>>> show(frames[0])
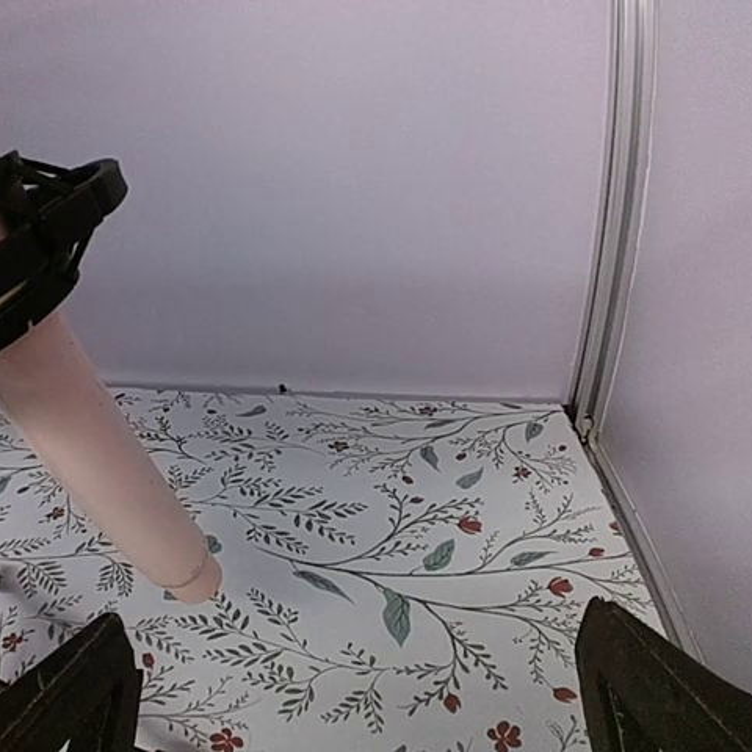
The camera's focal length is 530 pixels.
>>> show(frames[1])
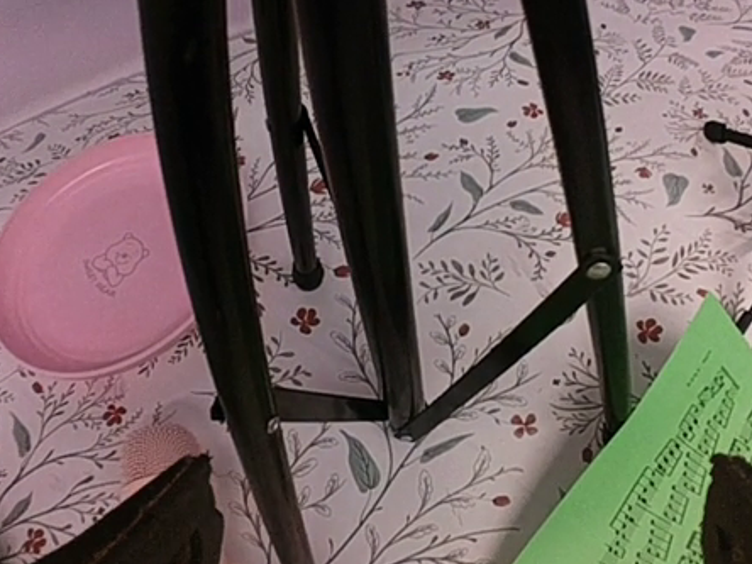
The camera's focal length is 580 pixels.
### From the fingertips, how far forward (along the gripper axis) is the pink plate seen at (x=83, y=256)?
Approximately 9 inches

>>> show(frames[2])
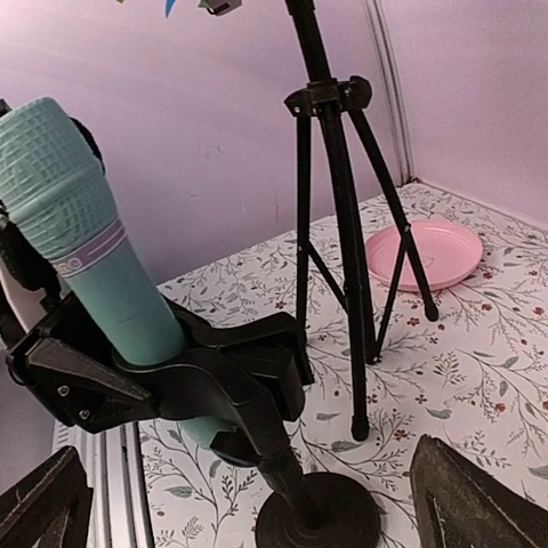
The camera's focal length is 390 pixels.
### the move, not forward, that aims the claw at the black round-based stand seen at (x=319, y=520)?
Right by 2 inches, then down by 9 inches

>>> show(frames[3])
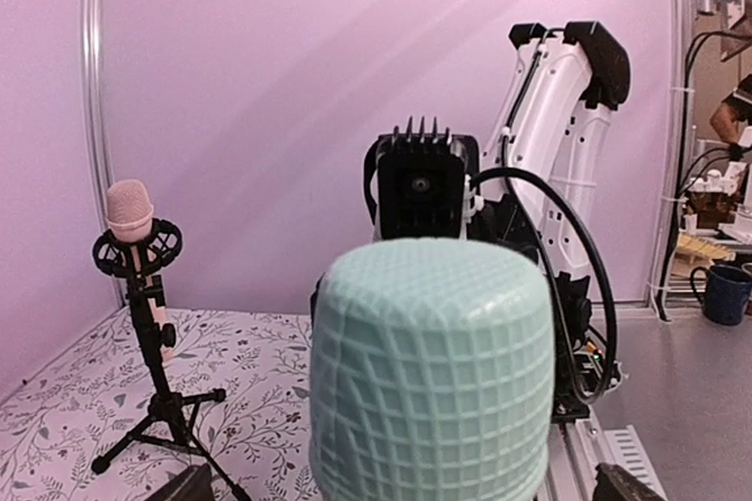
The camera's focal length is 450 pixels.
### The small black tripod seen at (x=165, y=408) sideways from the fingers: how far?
Left by 9 inches

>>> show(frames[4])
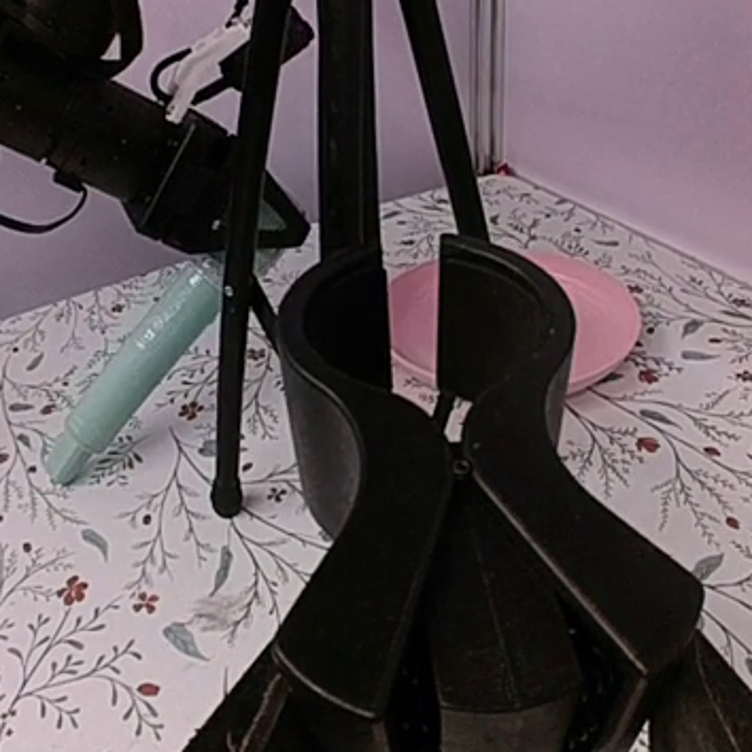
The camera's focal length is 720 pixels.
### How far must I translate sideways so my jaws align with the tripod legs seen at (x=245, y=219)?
Left by 4 inches

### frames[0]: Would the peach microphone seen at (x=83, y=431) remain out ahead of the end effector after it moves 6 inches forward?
No

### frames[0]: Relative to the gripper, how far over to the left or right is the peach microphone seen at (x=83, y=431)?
Left by 3 inches

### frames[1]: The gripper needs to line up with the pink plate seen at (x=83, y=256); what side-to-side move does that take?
Left by 10 inches

